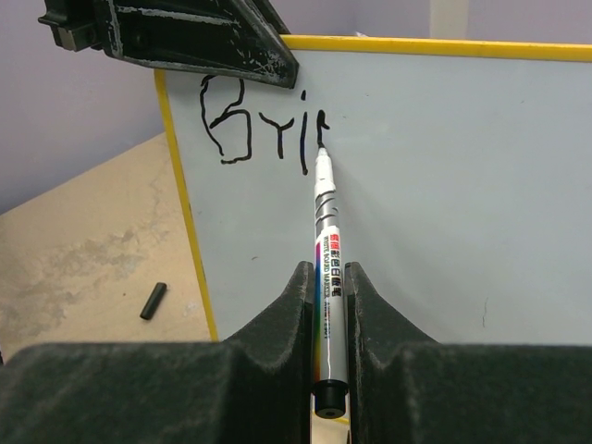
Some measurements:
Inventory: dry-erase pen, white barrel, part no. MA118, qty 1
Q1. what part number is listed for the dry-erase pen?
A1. MA118

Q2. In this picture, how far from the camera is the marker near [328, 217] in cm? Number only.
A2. 15.8

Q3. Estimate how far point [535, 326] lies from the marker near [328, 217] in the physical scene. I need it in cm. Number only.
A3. 13.7

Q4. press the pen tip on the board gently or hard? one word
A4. gently

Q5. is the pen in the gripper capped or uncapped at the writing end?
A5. uncapped

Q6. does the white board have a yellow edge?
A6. yes, it does

